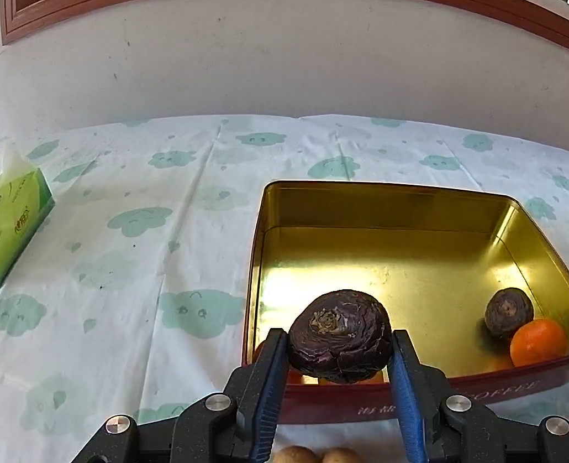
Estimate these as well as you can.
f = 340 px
**Question:** what is distance of the tin near (544, 256) to the camera
[A] 34.1cm
[B] 22.1cm
**Answer:** [B] 22.1cm

**Question:** What's the camera depth reading for the point at (407, 183)?
[A] 19.3cm
[B] 37.7cm
**Answer:** [B] 37.7cm

**Question:** What's the depth of the point at (196, 192) in this frame?
[A] 35.6cm
[B] 23.5cm
**Answer:** [A] 35.6cm

**Question:** camera distance: the dark fruit near (337, 337) less than the point at (198, 41)?
[A] Yes
[B] No
**Answer:** [A] Yes

**Question:** Tell me how far into the scene the point at (294, 68) sits, measured from the camera.
[A] 96.4cm
[B] 58.7cm
[C] 158.2cm
[D] 259.6cm
**Answer:** [B] 58.7cm

**Question:** Compute the depth of the point at (137, 343) in camera coordinates.
[A] 21.5cm
[B] 9.9cm
**Answer:** [A] 21.5cm

**Question:** From where this photo was taken, how far away is the point at (349, 285)?
[A] 52.0cm
[B] 25.6cm
**Answer:** [B] 25.6cm

